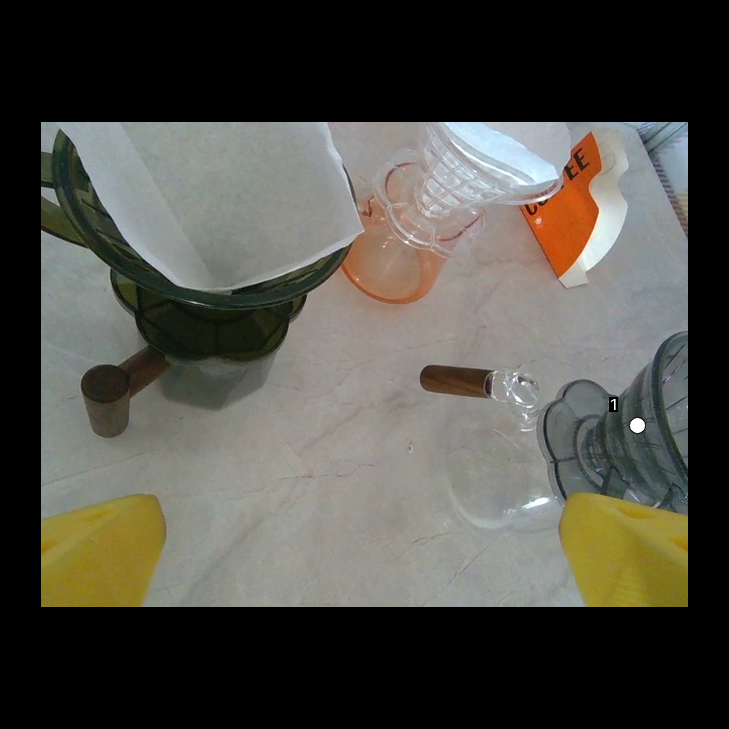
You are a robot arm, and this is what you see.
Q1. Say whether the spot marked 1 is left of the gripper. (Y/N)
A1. N.

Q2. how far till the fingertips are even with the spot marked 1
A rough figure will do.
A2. 9 centimetres.

